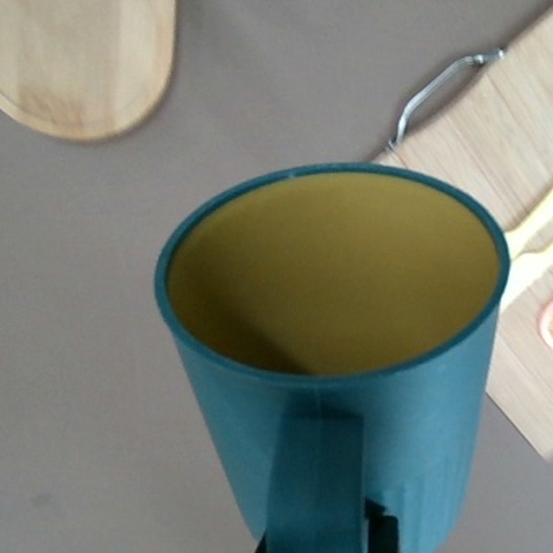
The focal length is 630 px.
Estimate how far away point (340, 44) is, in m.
0.455
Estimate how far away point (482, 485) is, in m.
0.631
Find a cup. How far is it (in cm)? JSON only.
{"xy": [327, 291], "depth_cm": 19.1}
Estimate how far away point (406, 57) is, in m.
0.467
